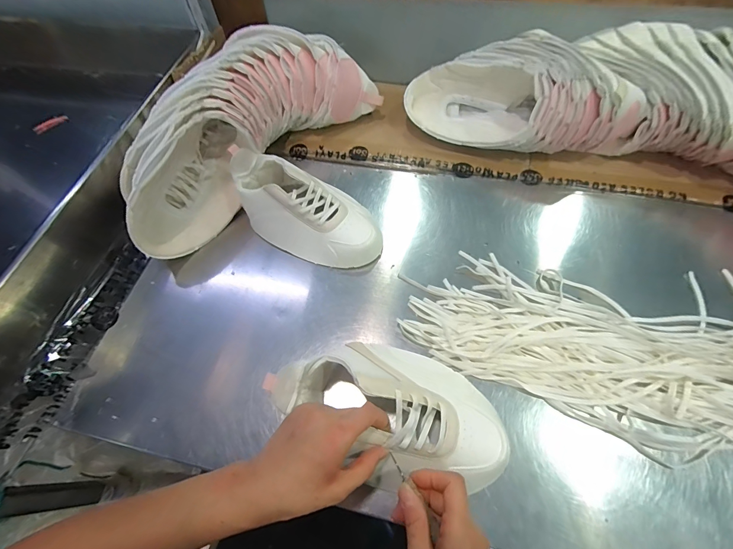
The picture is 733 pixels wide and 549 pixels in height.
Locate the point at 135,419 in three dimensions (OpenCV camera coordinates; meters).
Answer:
(-0.285, 0.178, 0.410)

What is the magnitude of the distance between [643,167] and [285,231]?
1.916ft

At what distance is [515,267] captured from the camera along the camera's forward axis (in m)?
0.47

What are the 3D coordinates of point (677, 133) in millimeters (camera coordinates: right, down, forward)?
(470, -213, 502)

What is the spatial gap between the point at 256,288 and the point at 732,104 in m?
0.71

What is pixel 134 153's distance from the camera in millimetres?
453

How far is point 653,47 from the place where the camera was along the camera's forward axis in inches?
19.03

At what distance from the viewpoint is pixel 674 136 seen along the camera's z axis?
50.6 cm

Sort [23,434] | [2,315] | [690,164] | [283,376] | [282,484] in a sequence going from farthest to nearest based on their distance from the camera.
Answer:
[690,164] > [23,434] > [2,315] > [283,376] > [282,484]

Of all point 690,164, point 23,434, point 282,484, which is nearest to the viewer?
point 282,484

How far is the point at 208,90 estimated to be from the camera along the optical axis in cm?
48.3

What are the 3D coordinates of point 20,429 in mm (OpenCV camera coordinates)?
(-442, 198, 424)

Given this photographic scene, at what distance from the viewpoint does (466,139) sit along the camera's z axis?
56.1 centimetres

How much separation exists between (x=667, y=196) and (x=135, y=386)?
0.81m

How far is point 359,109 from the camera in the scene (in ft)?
1.96

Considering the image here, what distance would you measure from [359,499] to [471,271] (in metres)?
0.31

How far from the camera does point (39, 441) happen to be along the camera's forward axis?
1.957ft

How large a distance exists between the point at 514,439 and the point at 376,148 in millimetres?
485

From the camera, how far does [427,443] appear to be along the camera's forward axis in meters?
0.34

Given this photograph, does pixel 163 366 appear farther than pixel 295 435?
Yes

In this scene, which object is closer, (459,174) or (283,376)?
(283,376)

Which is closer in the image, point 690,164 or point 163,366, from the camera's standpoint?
point 163,366

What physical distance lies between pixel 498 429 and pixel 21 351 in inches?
22.64
